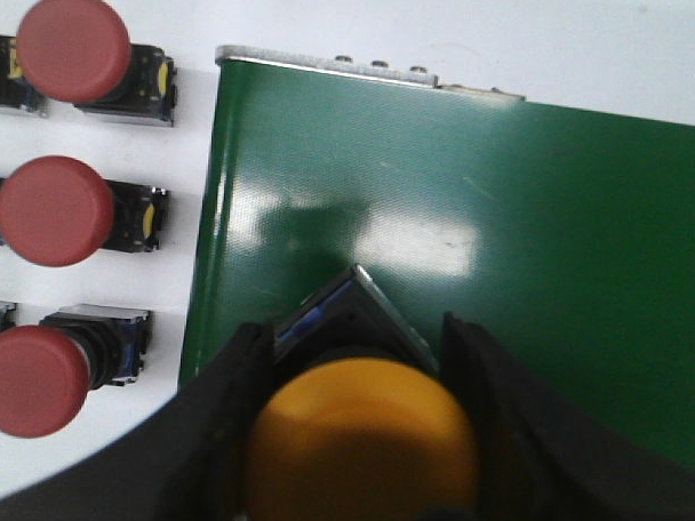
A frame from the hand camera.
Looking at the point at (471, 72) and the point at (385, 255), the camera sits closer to the point at (385, 255).
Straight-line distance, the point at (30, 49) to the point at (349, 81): 4.3 inches.
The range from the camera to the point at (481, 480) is 3.9 inches.
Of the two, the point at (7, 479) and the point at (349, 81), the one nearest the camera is the point at (349, 81).
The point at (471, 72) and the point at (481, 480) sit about 8.5 inches from each other.
